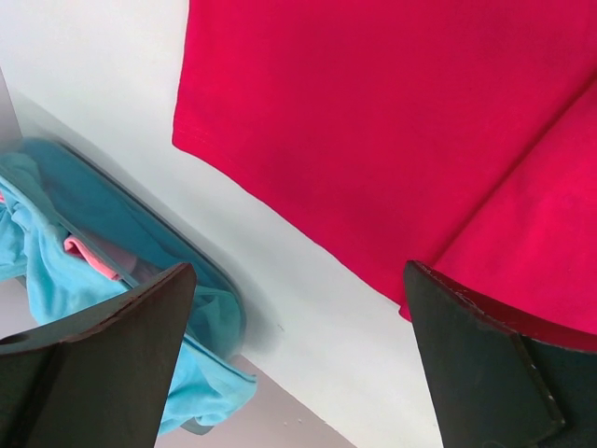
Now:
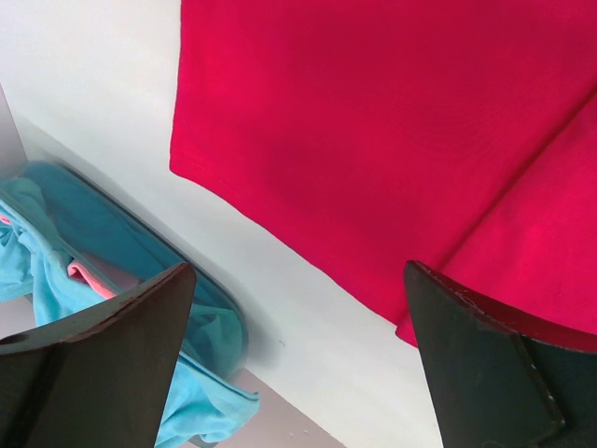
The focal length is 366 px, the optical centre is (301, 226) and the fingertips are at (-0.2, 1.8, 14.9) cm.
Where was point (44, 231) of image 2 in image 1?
[40, 205]
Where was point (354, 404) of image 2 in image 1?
[352, 390]
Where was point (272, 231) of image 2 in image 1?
[276, 208]
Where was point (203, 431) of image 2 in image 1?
[199, 413]
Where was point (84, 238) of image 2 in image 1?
[81, 214]
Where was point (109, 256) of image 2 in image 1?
[107, 233]
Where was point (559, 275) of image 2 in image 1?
[570, 249]
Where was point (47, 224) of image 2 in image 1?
[43, 198]
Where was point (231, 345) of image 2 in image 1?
[229, 327]
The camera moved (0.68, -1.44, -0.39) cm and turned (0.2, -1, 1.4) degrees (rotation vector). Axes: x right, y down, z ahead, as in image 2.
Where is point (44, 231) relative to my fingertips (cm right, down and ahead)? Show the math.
Match in image 1: (40, 205)
Lens distortion: small
With the camera's turn undone = (40, 205) rotated by (-0.2, 1, -1.4) degrees = (49, 213)
Parallax in y = 213 - 231 = -18 px
Pixels from centre = 213 - 226 = -13 px
Depth = (focal length * move down - pixels from centre * move ahead) / parallax = (366 * (-1.44) - (-13) * (-0.39)) / (-18) = (-527.04 - 5.07) / (-18) = -532.11 / (-18) = 29.6 cm
Right of the camera ≈ -21.1 cm
Down from the camera ≈ 0.3 cm
Offset = (right, down, depth) - fingertips = (-21.1, 0.3, 29.6) - (-0.2, 1.8, 14.9) = (-20.9, -1.5, 14.7) cm
Between the fingers? no
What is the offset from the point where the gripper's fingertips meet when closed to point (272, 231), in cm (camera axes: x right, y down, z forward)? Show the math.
Match in image 1: (276, 208)
Lens distortion: small
With the camera's turn undone = (276, 208) rotated by (-0.2, 1, -1.4) degrees = (282, 210)
Parallax in y = 210 - 231 = -21 px
Pixels from centre = 210 - 226 = -16 px
Depth = (focal length * move down - pixels from centre * move ahead) / parallax = (366 * (-1.44) - (-16) * (-0.39)) / (-21) = (-527.04 - 6.24) / (-21) = -533.28 / (-21) = 25.4 cm
Right of the camera = (x - centre x) * depth / focal length = (272 - 301) * 25.4 / 366 = -2.0 cm
Down from the camera = (y - centre y) * depth / focal length = (231 - 226) * 25.4 / 366 = 0.3 cm
Offset = (right, down, depth) - fingertips = (-2.0, 0.3, 25.4) - (-0.2, 1.8, 14.9) = (-1.8, -1.5, 10.5) cm
Between the fingers? no
